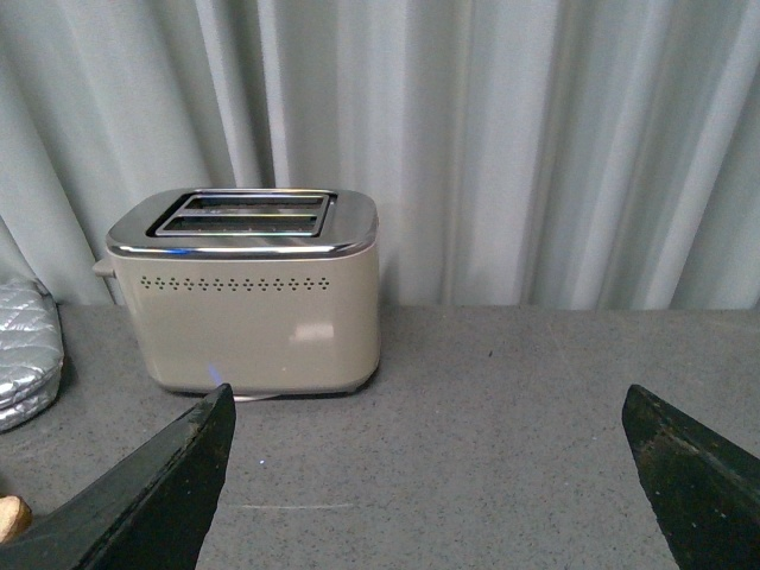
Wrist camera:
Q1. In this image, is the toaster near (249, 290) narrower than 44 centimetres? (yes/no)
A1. Yes

